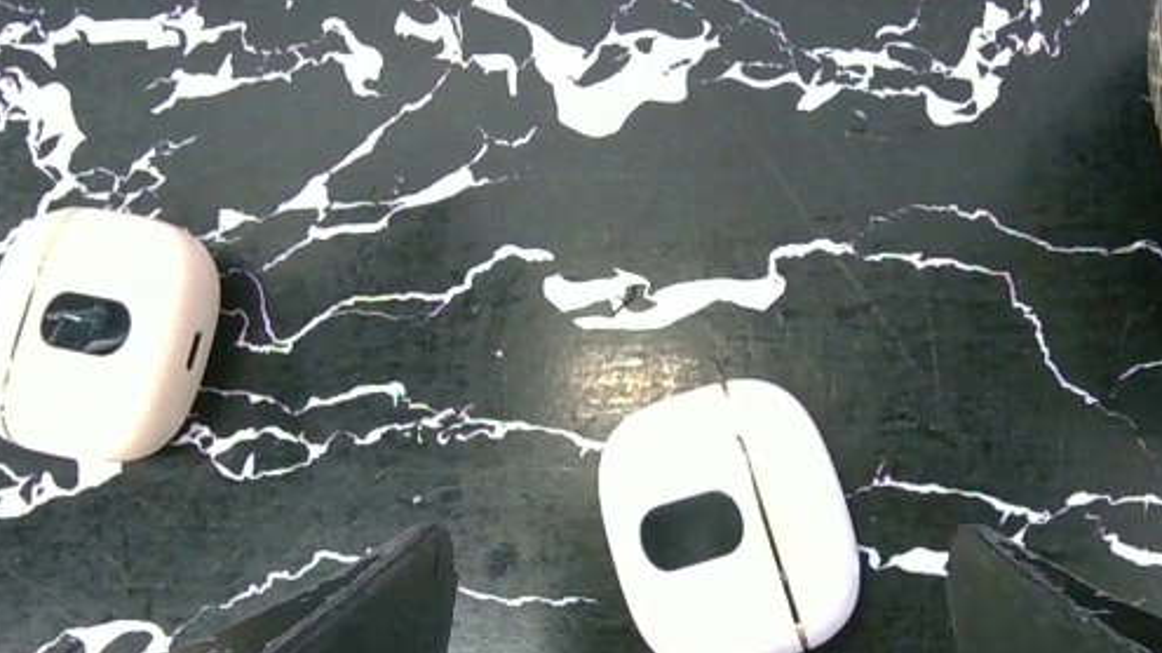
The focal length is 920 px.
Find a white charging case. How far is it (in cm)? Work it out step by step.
Position in the image: (102, 306)
Edges: (58, 453), (131, 217)
Size in the image = sqrt((131 - 58)^2 + (453 - 217)^2) = 247 px
Physical size ≈ 5.1 cm
Depth = focal length * physical size / size in the image = 920 * 5.1 / 247 = 19.0 cm
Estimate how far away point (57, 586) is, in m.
0.20
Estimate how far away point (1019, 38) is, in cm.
20.3
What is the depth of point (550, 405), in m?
0.20
